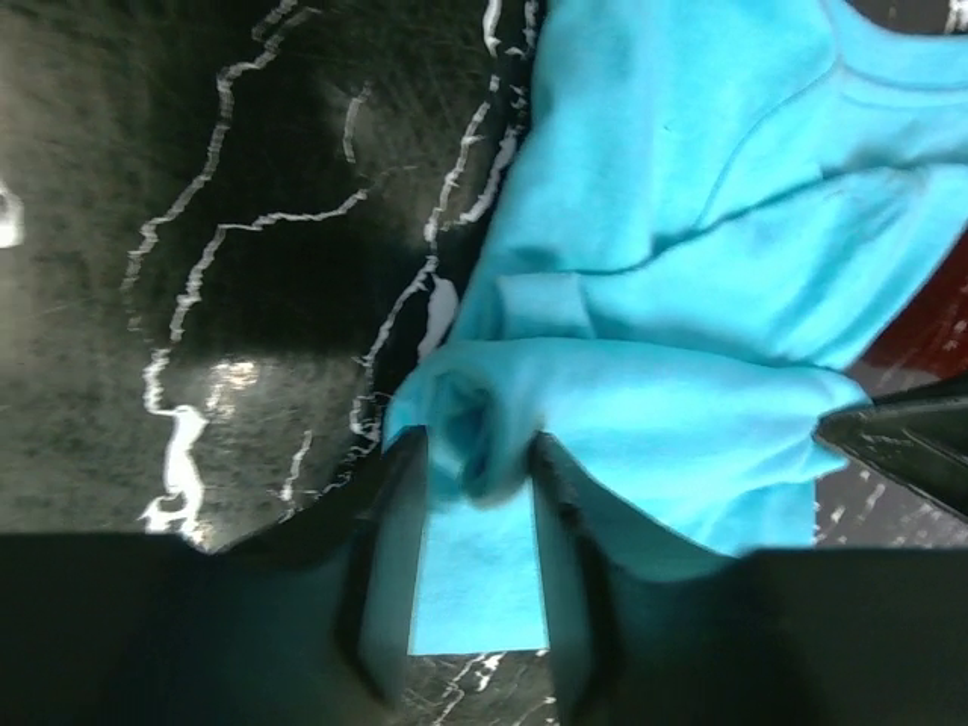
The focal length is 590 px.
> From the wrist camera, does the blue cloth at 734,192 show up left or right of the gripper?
right
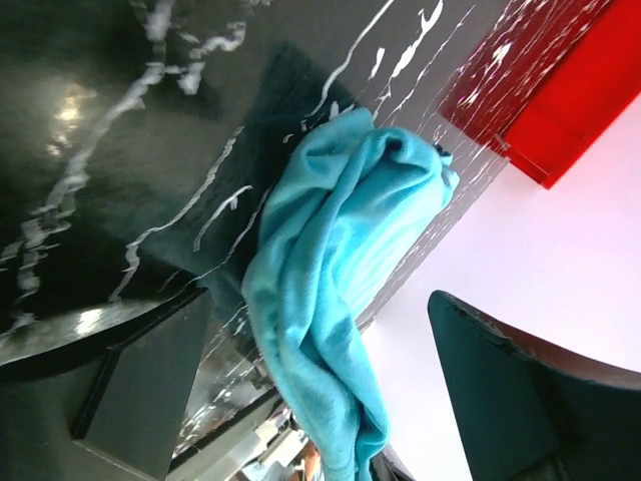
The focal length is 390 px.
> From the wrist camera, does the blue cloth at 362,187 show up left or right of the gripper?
right
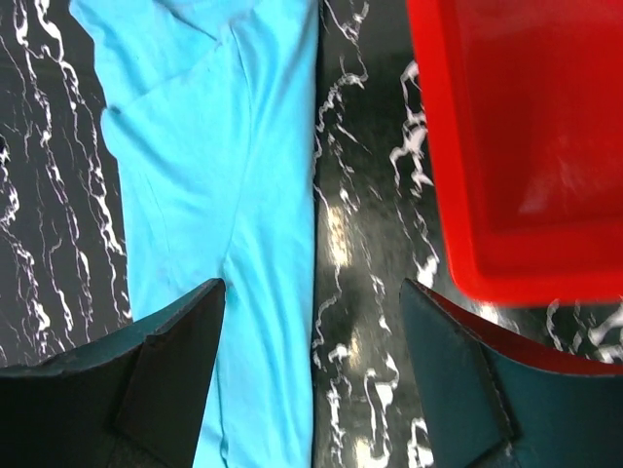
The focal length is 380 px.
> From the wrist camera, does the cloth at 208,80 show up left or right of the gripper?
left
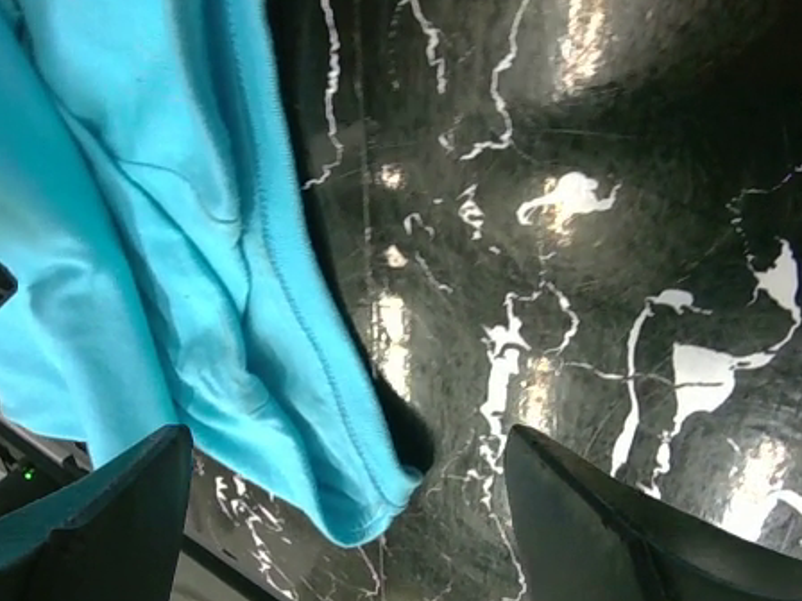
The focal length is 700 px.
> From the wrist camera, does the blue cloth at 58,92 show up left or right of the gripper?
left
